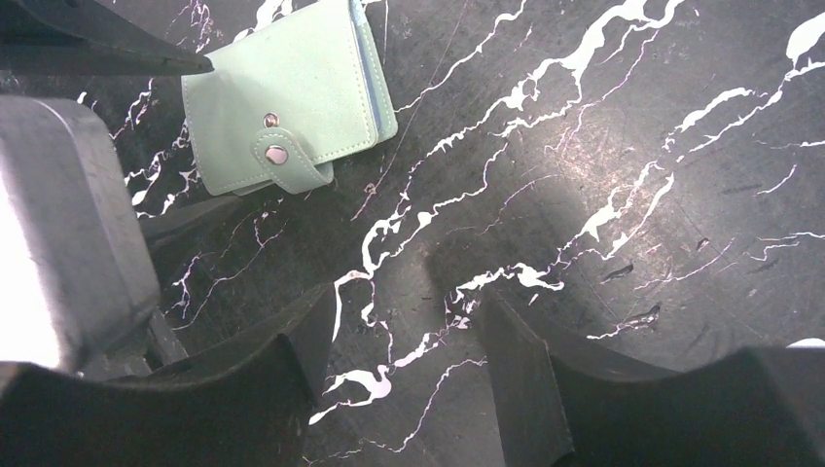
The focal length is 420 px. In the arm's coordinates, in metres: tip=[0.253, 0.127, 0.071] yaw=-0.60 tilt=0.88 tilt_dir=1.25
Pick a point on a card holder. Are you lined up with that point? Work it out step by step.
Card holder: pixel (290, 104)
Spot straight below the gripper: (445, 272)
Error right in the picture ≈ -0.070 m
Error up in the picture ≈ 0.082 m
Picture right, in the arm's axes = (cos(yaw), sin(yaw)) = (cos(-0.60), sin(-0.60)) = (0.825, -0.565)
Picture up, in the arm's axes = (-sin(yaw), cos(yaw)) = (0.565, 0.825)
Move = error right × picture right + error up × picture up = -0.070 × (0.825, -0.565) + 0.082 × (0.565, 0.825) = (-0.011, 0.107) m
Target = tip + move = (0.253, 0.127) + (-0.011, 0.107) = (0.242, 0.234) m
Length of the move = √((-0.011)² + 0.107²) = 0.108 m
Lined up (within 0.02 m)? 0.108 ≥ 0.02, so no
